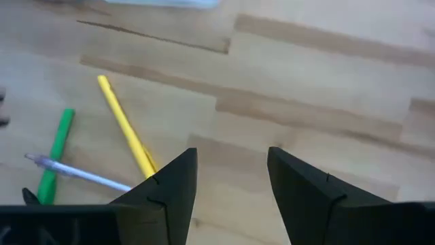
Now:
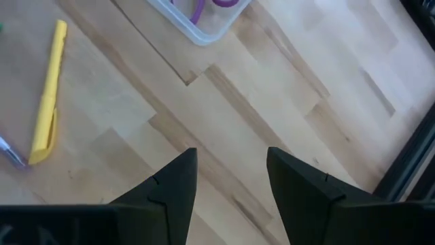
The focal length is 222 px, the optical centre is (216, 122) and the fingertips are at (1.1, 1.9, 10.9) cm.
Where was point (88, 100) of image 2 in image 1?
[159, 123]
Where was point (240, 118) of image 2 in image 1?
[300, 47]
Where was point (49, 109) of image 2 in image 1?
[139, 148]
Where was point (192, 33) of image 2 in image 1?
[196, 1]
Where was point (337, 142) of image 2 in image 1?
out of view
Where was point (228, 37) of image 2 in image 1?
out of view
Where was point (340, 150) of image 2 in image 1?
out of view
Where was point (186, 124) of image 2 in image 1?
[250, 89]
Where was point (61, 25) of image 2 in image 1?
[102, 79]
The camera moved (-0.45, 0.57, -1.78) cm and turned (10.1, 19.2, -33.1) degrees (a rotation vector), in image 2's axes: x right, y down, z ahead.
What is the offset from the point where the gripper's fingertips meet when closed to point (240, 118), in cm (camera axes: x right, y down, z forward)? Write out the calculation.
Match in image 1: (300, 47)
Lens distortion: small
Corrected for the turn = (300, 47) rotated by (-10.1, -19.2, 33.1) degrees = (238, 123)
Disparity in y = 123 − 118 = 5 px, too small to triangulate
Depth ≈ 26.5 cm
Right of the camera ≈ 3.0 cm
Down from the camera ≈ -0.4 cm
From the fingertips = (right, down, depth) − fingertips = (3.0, -0.4, 26.5) − (1.1, 1.9, 10.9) = (1.9, -2.3, 15.6) cm
Would closing now pinch that exact spot? no
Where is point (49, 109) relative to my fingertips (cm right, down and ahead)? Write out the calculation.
Match in image 1: (139, 148)
Lens distortion: small, but the parallax is too slight for a reliable depth
Depth ≈ 20.7 cm
Right of the camera = (x − centre x) × depth / focal length = (49 − 216) × 20.7 / 222 = -15.6 cm
Down from the camera = (y − centre y) × depth / focal length = (109 − 122) × 20.7 / 222 = -1.2 cm
From the fingertips = (right, down, depth) − fingertips = (-15.6, -1.2, 20.7) − (1.1, 1.9, 10.9) = (-16.7, -3.1, 9.8) cm
Would closing now pinch that exact spot? no
